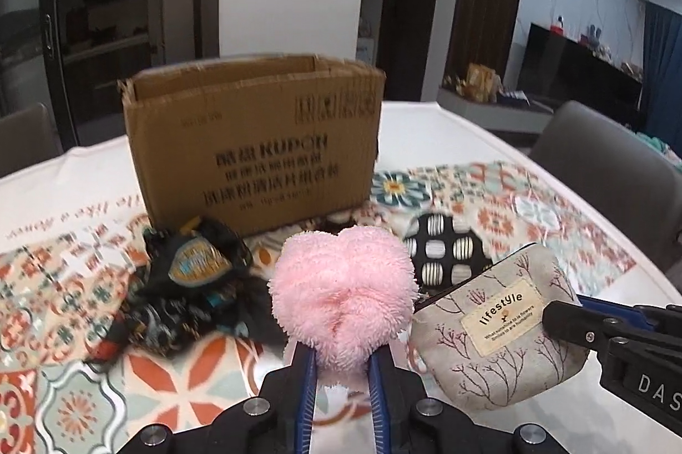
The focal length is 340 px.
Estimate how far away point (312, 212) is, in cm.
34.7
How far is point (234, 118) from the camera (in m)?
0.24
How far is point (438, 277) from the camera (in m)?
0.27
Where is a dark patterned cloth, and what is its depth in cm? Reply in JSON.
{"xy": [196, 286], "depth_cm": 21.2}
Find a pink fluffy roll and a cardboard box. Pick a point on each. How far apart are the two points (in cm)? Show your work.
Pink fluffy roll: at (344, 294), depth ≈ 11.6 cm
Cardboard box: at (251, 143), depth ≈ 26.4 cm
Difference across the image ≈ 13.0 cm
Depth difference = 26.4 - 11.6 = 14.8 cm
Straight-line distance = √(difference across the image² + depth difference²) = √(13.0² + 14.8²) = 19.7 cm
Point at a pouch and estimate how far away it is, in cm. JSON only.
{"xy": [479, 336], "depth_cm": 17.7}
